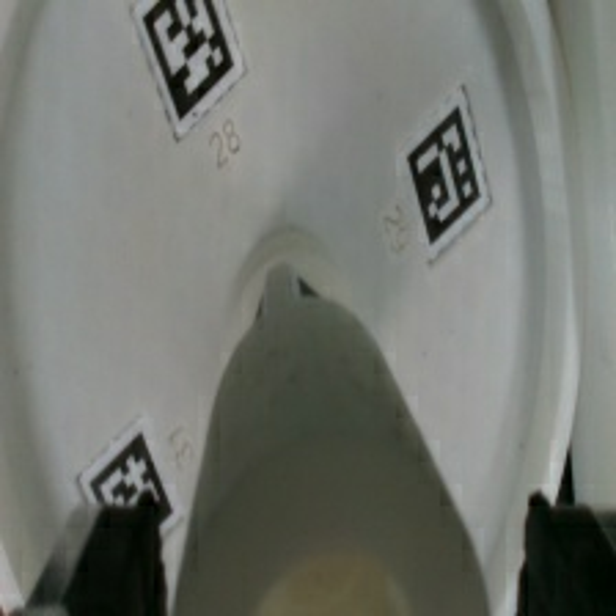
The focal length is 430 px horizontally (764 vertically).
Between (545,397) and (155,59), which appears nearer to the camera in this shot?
(155,59)

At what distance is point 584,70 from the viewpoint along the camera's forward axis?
13.4 centimetres

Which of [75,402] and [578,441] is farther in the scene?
[578,441]

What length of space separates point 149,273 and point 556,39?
13.7 centimetres

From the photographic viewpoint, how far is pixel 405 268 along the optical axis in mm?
153

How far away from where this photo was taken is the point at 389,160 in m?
0.148

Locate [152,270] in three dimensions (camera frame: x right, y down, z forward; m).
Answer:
(-0.052, -0.006, 0.141)

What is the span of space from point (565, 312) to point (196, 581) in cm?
14.3

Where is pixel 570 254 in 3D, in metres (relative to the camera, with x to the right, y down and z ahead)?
(0.088, -0.009, 0.148)

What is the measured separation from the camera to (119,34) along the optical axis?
0.432ft

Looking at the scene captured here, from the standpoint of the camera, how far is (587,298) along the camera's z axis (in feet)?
0.489

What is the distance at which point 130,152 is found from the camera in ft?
0.447

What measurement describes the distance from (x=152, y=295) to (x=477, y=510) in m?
0.127

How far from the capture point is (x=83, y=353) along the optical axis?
0.141m

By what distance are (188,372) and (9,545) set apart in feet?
0.198

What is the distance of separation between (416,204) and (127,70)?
0.097 metres

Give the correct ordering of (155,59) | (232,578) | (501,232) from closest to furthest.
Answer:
(232,578) < (155,59) < (501,232)

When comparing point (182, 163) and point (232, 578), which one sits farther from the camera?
point (182, 163)

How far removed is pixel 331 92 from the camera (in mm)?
143

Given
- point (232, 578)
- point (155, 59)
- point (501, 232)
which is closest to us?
point (232, 578)

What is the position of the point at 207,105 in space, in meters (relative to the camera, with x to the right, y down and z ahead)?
(-0.033, -0.035, 0.138)

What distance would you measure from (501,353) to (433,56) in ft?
0.217

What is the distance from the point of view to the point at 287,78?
14.0 cm
